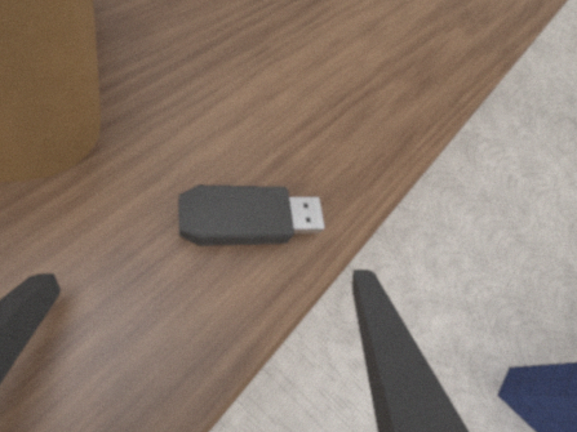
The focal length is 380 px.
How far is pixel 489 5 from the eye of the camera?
24.1 centimetres

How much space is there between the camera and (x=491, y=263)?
49.03 inches

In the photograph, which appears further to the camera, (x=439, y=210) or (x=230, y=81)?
(x=439, y=210)

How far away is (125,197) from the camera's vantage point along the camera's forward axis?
122 mm

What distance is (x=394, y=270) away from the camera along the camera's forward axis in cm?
112.5

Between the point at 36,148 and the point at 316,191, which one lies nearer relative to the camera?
the point at 36,148

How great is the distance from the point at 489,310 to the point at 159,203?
1.27 metres

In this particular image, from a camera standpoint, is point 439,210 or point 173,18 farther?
point 439,210

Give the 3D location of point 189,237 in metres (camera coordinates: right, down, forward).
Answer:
(-0.030, 0.007, 0.117)

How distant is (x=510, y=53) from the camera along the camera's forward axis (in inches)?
8.87

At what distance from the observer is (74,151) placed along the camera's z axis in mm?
116

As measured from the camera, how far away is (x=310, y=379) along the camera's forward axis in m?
0.93

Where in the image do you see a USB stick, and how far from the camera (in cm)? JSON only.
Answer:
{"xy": [245, 216], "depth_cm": 12.1}

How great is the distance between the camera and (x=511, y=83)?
5.606 feet

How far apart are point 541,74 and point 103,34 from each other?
2188 mm

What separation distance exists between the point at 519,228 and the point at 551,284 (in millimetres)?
210

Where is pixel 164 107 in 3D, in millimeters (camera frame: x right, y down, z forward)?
(-45, -39, 140)

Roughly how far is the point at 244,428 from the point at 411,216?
78.2cm
